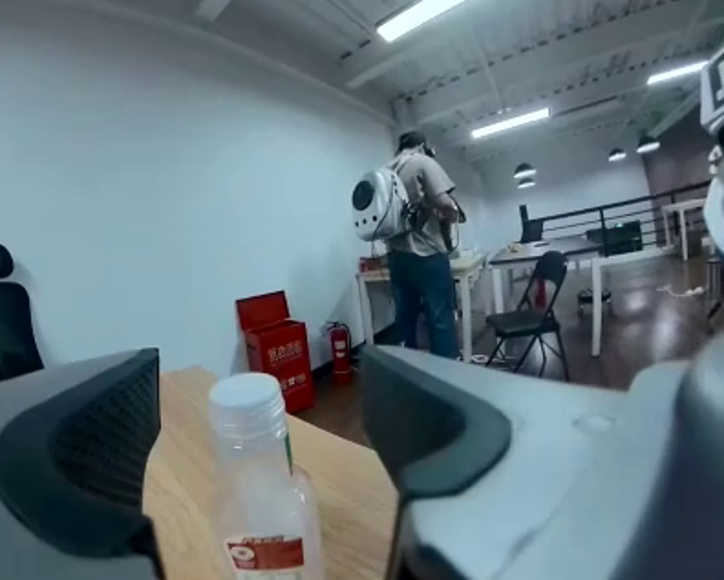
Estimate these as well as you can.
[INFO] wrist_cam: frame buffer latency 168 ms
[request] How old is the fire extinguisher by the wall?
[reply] I can't tell how old the fire extinguisher is from the photo.
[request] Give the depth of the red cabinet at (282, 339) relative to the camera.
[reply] 1.25 m from the camera.
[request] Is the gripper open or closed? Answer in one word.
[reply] Open
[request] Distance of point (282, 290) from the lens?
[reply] It's roughly 1.44 m from the lens.
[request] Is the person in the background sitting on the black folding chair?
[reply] No, the person is standing.
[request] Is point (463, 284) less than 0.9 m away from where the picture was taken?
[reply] no
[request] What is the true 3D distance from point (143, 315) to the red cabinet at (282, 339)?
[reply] About 0.61 m apart.
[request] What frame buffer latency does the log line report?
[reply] The log line reports a frame buffer latency of 168 ms.
